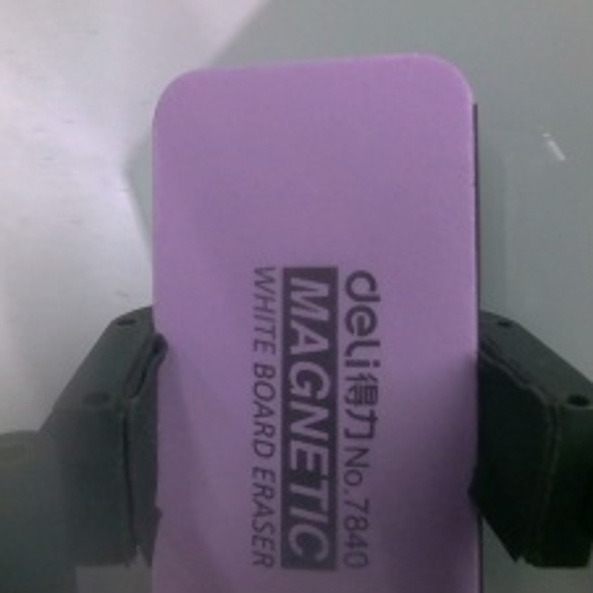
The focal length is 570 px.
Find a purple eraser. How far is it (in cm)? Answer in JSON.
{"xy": [316, 247], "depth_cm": 8.4}
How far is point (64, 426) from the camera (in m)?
0.070
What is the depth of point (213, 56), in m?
0.219
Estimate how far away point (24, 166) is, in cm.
16.3
